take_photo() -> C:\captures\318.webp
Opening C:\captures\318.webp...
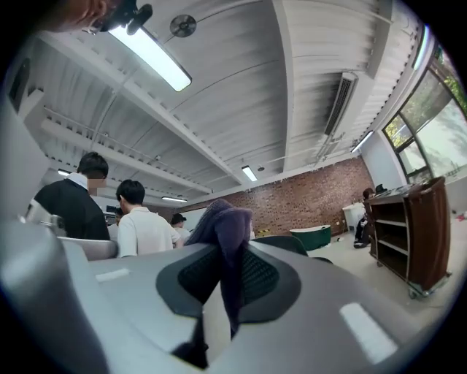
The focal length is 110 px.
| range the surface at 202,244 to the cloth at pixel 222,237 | 19 mm |
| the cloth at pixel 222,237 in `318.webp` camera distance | 88 mm |
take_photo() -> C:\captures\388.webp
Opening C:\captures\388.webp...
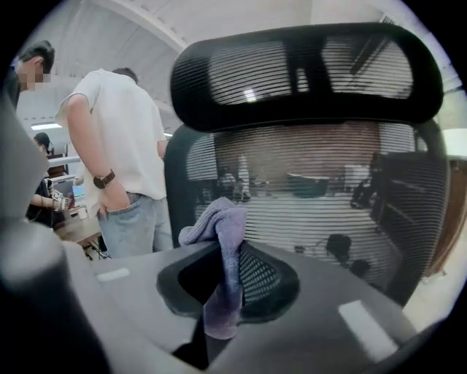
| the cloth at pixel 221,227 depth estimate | 89 mm |
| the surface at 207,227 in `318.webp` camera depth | 92 mm |
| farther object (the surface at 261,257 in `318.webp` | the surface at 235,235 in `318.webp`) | the surface at 235,235 in `318.webp` |
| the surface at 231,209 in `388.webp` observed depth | 93 mm |
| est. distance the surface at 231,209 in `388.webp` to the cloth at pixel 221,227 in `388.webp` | 17 mm |
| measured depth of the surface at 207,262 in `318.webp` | 73 mm |
